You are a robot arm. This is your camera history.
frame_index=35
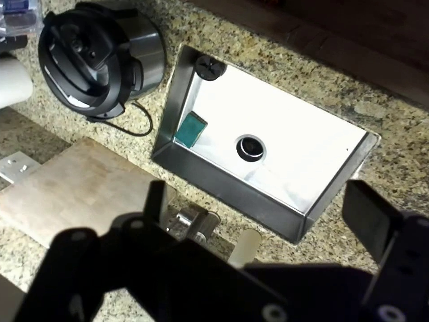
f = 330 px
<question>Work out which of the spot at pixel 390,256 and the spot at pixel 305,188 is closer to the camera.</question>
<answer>the spot at pixel 390,256</answer>
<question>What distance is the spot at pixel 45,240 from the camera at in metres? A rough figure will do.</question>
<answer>approximately 0.79 m</answer>
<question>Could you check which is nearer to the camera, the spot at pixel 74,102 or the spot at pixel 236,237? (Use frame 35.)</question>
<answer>the spot at pixel 74,102</answer>
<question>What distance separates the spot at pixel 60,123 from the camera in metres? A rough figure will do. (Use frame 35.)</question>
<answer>approximately 1.11 m</answer>
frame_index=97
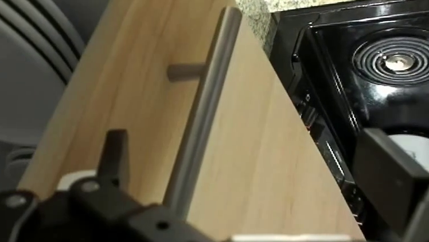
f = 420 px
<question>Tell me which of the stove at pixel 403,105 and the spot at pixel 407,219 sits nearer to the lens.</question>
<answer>the spot at pixel 407,219</answer>
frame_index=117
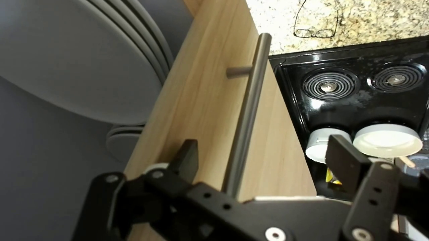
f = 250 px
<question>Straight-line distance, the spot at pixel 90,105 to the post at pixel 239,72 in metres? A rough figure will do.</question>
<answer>approximately 0.20 m</answer>
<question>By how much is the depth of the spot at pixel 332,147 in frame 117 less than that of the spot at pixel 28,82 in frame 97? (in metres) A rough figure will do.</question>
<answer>0.08 m</answer>
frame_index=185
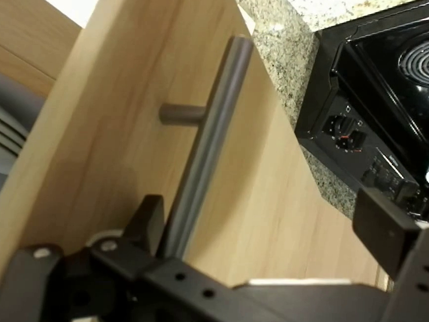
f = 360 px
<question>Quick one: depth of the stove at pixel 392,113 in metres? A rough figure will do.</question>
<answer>approximately 1.15 m</answer>
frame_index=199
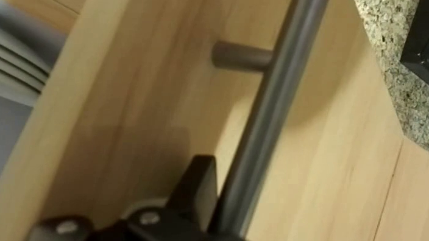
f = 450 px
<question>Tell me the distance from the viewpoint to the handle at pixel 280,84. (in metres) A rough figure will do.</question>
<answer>approximately 0.13 m</answer>
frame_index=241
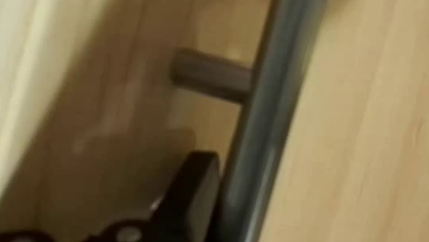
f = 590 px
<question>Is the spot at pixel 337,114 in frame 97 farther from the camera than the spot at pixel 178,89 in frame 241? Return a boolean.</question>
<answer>true</answer>
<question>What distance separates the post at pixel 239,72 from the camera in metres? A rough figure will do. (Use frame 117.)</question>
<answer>approximately 0.21 m</answer>
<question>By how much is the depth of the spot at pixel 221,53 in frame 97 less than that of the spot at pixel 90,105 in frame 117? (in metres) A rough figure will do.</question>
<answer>0.10 m</answer>
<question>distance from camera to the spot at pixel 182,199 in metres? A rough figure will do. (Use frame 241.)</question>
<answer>approximately 0.13 m</answer>
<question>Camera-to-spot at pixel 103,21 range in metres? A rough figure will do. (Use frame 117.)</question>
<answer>approximately 0.17 m</answer>
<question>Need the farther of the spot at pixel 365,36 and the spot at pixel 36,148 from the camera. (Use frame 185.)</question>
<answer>the spot at pixel 365,36</answer>
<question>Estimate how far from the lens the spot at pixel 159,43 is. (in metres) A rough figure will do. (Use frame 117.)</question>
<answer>approximately 0.21 m</answer>
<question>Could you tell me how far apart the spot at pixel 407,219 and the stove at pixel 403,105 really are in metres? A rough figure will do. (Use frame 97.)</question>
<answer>approximately 1.23 m</answer>
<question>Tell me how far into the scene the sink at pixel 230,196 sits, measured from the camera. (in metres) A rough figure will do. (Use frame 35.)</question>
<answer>approximately 1.00 m</answer>
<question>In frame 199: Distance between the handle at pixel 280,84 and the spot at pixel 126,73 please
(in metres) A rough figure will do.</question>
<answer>approximately 0.04 m</answer>
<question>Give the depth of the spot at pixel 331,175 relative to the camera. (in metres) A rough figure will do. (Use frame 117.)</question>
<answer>approximately 1.53 m</answer>
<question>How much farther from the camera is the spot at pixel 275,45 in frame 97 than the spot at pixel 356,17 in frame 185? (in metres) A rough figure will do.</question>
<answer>0.15 m</answer>
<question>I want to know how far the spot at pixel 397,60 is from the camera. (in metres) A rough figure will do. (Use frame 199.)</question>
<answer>approximately 0.89 m</answer>
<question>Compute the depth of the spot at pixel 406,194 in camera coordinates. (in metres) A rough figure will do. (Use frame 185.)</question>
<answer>approximately 1.24 m</answer>
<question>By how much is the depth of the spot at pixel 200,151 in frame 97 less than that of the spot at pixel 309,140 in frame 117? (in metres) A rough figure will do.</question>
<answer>1.24 m</answer>
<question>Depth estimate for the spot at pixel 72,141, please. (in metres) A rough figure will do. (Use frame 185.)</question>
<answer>approximately 0.12 m</answer>
